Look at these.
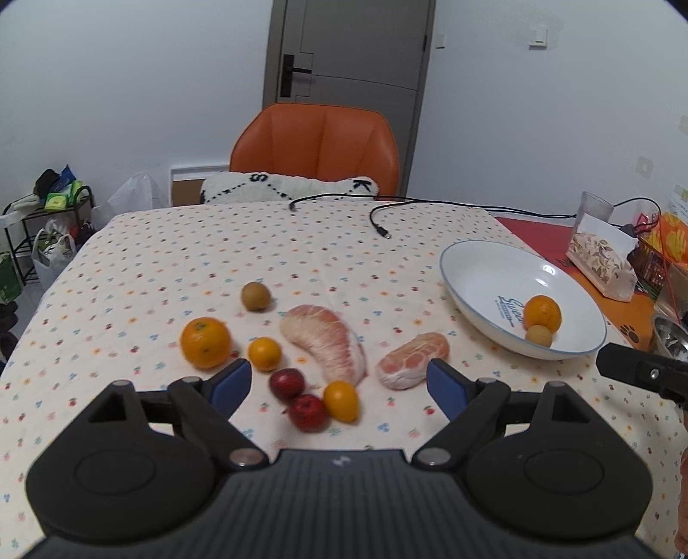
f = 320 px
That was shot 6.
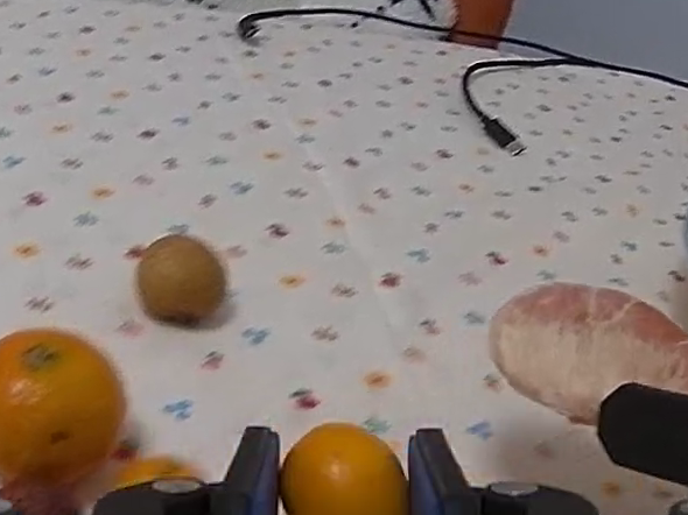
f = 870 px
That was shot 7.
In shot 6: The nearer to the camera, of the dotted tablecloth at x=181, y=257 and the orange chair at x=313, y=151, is the dotted tablecloth.
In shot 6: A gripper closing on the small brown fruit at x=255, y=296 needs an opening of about 3cm.
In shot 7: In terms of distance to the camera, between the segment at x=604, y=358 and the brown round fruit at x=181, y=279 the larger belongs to the brown round fruit.
